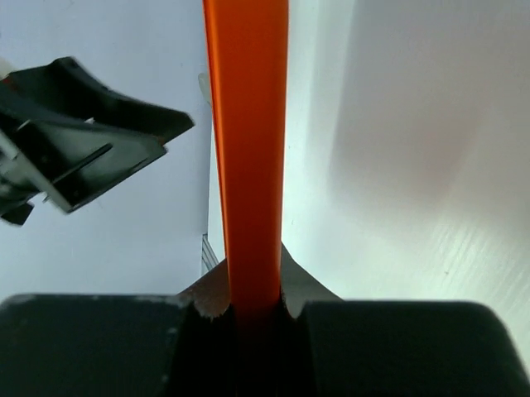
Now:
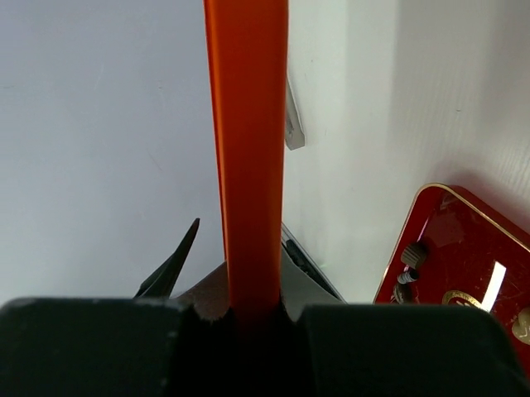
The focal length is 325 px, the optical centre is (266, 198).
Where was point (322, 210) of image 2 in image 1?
hidden
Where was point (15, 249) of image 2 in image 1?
out of view
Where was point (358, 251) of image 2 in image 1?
hidden
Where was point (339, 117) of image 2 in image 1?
[307, 216]
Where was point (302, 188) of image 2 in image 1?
hidden
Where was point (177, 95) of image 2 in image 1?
hidden
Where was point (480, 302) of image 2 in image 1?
out of view
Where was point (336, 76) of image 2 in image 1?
[311, 176]
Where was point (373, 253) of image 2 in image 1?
hidden
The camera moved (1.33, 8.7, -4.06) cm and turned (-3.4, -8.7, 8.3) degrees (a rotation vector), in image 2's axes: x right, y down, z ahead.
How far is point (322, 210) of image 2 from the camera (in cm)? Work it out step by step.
Same point in image 1: hidden, so can't triangulate
Estimated depth ≈ 51.5 cm
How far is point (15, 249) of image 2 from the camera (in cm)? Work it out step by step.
Same point in image 1: out of view, so can't triangulate
Estimated depth ≈ 69.5 cm
